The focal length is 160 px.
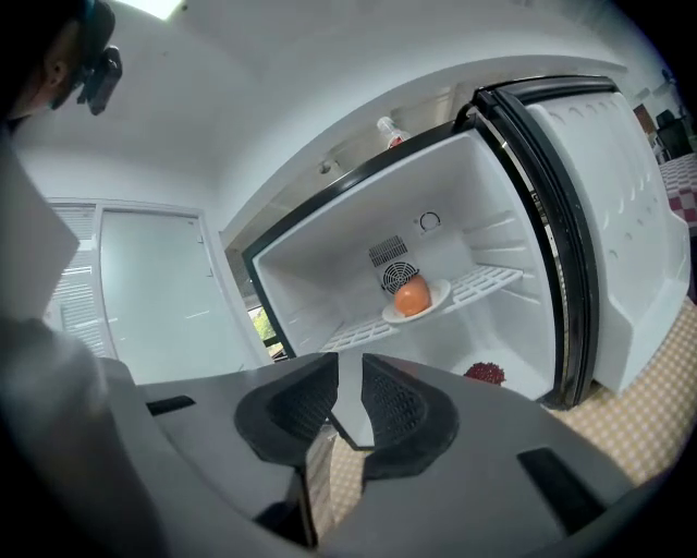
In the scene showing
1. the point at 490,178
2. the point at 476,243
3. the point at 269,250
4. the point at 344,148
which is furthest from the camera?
the point at 344,148

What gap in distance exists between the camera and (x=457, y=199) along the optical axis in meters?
0.269

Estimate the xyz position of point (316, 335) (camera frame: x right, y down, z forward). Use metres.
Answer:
(-0.067, 0.118, 0.311)

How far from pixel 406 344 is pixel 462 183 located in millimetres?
389

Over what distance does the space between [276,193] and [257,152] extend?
17.33 inches

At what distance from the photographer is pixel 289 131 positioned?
105.6 cm

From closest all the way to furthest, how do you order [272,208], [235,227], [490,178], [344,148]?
1. [490,178]
2. [235,227]
3. [344,148]
4. [272,208]

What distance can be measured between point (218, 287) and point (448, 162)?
1.706 meters

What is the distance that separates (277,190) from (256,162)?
0.324 meters

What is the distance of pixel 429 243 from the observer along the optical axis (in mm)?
365

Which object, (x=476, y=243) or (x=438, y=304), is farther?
(x=476, y=243)

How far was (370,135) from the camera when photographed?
100.15 inches

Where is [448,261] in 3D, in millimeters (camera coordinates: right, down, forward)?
(230, -34, 355)

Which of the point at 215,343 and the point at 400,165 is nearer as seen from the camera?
the point at 400,165

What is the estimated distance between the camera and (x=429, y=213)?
35.3 cm

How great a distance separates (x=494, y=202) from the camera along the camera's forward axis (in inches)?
6.91

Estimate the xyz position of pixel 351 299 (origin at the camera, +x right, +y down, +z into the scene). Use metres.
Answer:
(0.002, 0.064, 0.444)

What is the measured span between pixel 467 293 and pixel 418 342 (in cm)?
23.3

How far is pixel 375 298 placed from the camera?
0.423 metres

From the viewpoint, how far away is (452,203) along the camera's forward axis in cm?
29.8

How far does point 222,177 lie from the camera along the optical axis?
137.4 centimetres

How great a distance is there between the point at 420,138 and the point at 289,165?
4.500 ft

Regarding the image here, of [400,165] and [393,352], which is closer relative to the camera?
[400,165]
